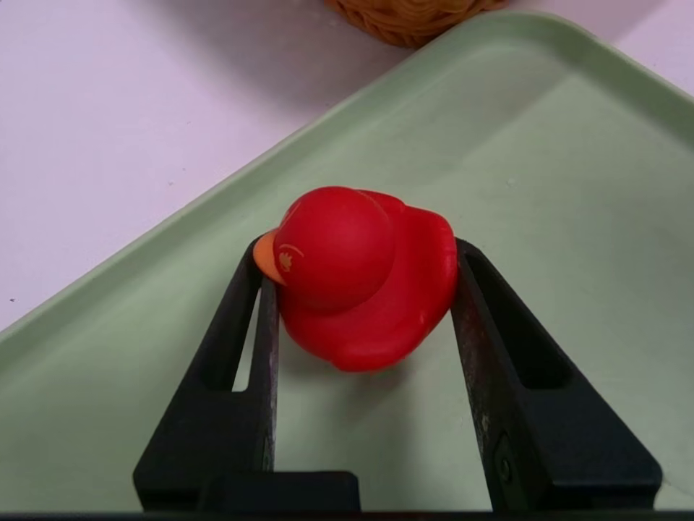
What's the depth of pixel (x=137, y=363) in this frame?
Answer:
5.5 inches
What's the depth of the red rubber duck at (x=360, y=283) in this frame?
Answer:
4.5 inches
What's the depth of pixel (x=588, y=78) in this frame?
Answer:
7.5 inches
